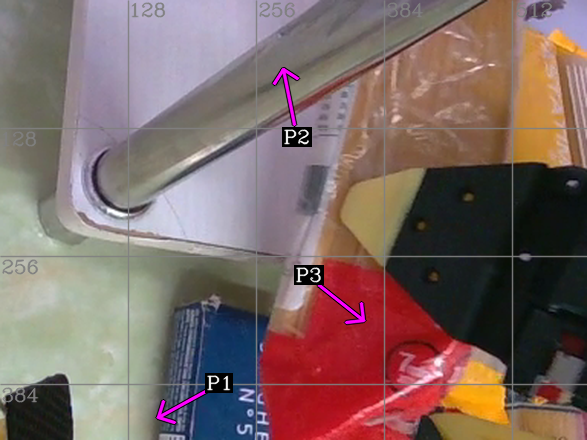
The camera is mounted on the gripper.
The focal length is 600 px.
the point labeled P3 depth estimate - 0.22 m.
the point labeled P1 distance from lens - 0.29 m.
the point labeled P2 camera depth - 0.15 m.
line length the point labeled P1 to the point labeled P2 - 0.20 m.
